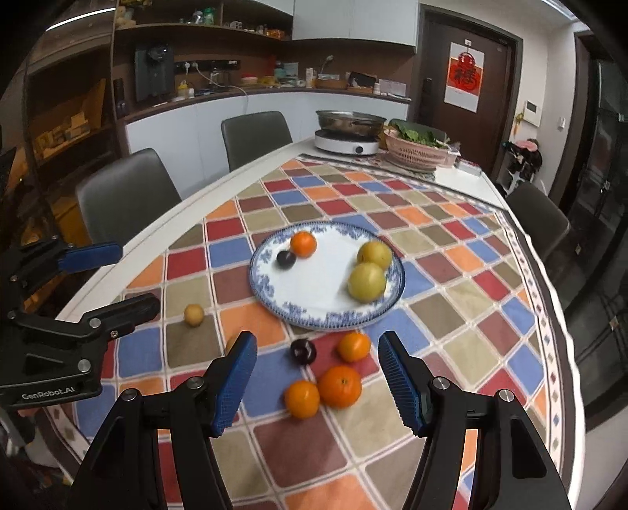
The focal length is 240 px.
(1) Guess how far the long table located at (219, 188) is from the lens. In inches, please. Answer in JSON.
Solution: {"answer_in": 21.8}
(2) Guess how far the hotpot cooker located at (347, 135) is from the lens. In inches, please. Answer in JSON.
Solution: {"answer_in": 29.5}
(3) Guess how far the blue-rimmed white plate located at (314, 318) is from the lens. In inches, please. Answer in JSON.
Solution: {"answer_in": 10.7}
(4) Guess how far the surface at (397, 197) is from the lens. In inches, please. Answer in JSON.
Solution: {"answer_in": 21.7}
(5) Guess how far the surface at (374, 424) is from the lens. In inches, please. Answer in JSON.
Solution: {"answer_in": 7.6}
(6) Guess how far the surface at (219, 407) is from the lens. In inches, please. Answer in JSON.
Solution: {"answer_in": 2.7}
